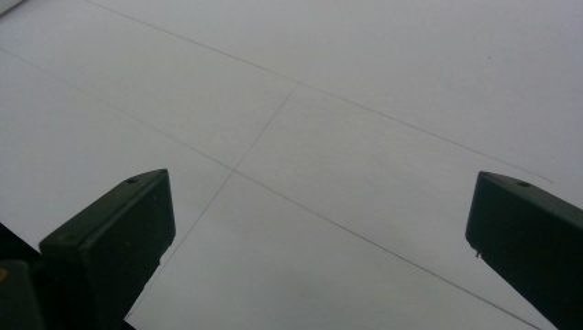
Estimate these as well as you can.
What distance separates the spot at [476, 79] from the camera? Round it. Tell me briefly.
24 cm or so.

What distance separates the spot at [128, 222] from the camera? Round it. Tell me briefly.
7 cm or so.

What distance separates the spot at [483, 47] from the camera? Round it. Tell me briefly.
25 cm or so.

What distance separates the spot at [560, 129] from the camera? Round it. Tell me briefly.
21 cm or so.

What distance separates the spot at [519, 311] from the camera? Round it. Tell me briefly.
16 cm or so.

What distance separates the spot at [316, 29] from the camera? Round it. Tell me briefly.
27 cm or so.

